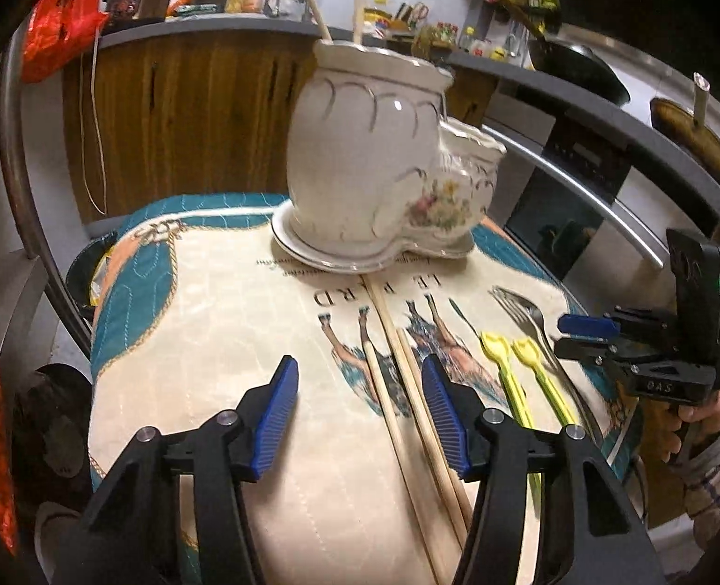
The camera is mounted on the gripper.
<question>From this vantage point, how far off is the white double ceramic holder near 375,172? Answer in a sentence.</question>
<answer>I'd estimate 14.4cm.</answer>
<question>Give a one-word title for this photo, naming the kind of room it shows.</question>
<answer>Kitchen</answer>
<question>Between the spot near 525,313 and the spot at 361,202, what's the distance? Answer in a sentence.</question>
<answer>They're about 18.5cm apart.</answer>
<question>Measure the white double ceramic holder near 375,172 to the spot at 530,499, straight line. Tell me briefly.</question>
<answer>Somewhere around 20.3cm.</answer>
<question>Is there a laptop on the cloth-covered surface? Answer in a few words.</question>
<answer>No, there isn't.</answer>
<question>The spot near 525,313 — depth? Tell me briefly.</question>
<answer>23.6cm or so.</answer>
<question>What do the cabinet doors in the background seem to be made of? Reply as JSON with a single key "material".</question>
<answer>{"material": "wood"}</answer>
